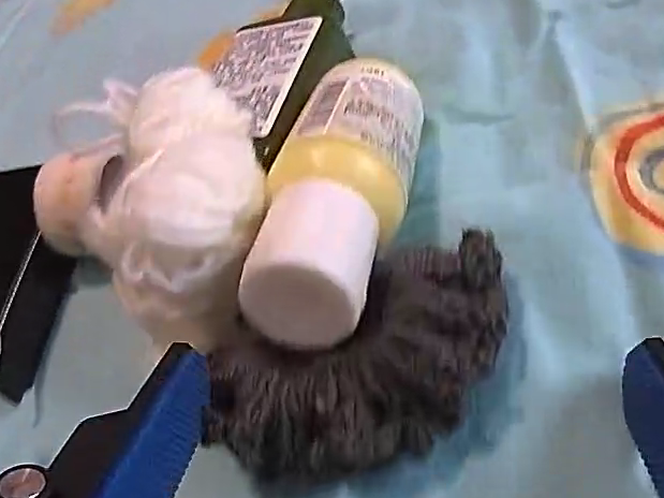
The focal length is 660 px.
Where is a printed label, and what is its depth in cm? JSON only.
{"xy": [367, 101], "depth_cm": 15.4}
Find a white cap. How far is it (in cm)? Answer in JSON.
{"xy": [307, 265], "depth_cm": 11.2}
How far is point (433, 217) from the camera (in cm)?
16.0
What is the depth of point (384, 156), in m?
0.140
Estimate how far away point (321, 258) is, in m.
0.114
